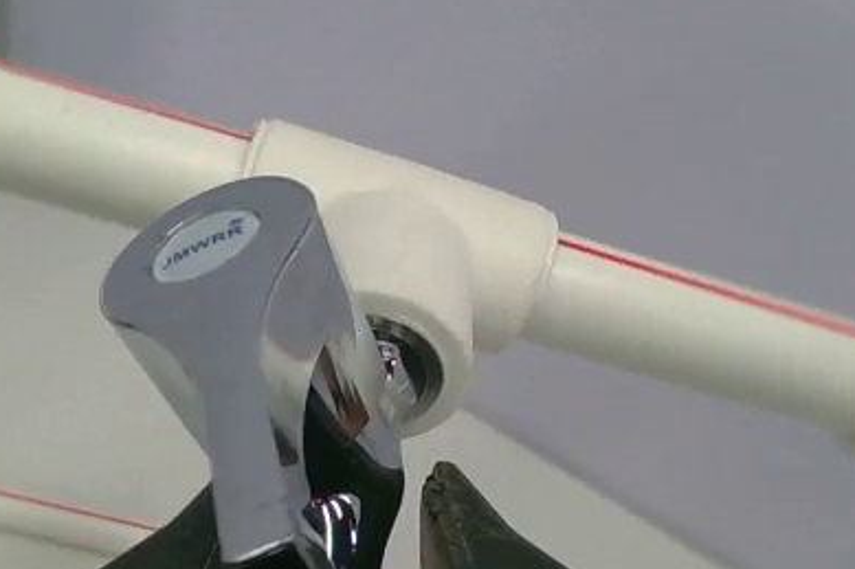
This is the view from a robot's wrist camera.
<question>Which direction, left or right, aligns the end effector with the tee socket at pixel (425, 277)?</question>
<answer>Right</answer>
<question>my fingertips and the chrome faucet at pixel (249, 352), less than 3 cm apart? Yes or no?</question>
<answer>No</answer>
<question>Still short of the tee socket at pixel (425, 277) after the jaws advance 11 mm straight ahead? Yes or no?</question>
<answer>Yes</answer>
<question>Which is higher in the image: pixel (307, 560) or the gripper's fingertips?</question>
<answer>The gripper's fingertips</answer>
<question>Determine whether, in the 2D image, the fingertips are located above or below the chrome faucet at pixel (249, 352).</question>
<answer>Below</answer>
